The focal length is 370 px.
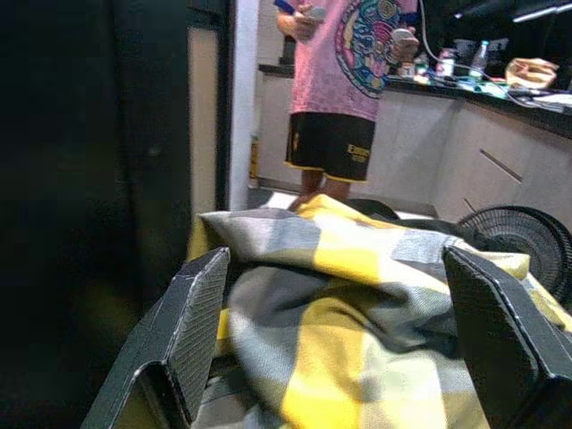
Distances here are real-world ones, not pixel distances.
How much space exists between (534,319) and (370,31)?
1.25 m

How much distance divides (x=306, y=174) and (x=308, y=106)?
0.25 metres

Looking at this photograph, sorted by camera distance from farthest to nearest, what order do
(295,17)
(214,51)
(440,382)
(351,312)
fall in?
1. (295,17)
2. (214,51)
3. (351,312)
4. (440,382)

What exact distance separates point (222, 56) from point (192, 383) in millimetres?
1011

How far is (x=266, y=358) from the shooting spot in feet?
0.62

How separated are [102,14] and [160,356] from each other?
7.40 inches

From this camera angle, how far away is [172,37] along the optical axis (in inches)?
10.34

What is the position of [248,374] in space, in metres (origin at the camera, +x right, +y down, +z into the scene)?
(-0.021, 0.083, 0.191)

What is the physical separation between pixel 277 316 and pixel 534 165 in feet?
4.09

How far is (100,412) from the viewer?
0.06 metres

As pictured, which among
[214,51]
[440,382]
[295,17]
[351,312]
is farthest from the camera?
[295,17]

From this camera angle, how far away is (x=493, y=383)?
7.9 centimetres

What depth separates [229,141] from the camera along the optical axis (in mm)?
1073

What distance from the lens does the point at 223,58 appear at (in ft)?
3.19

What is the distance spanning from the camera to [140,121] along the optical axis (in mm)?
240

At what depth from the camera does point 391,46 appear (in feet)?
3.78

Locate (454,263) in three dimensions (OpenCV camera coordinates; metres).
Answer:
(0.046, 0.013, 0.102)

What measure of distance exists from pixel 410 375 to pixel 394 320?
0.086 feet

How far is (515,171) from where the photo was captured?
1.27 meters

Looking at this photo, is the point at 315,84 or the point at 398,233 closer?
the point at 398,233

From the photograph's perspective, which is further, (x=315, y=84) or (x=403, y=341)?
(x=315, y=84)

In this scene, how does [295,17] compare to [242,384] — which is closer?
[242,384]

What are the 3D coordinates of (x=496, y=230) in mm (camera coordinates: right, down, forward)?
(543, 40, 959)
